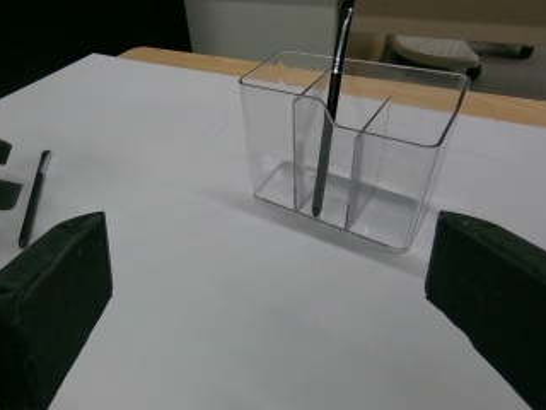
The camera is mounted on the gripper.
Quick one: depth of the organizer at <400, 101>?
24.6cm
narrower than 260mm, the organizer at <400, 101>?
yes
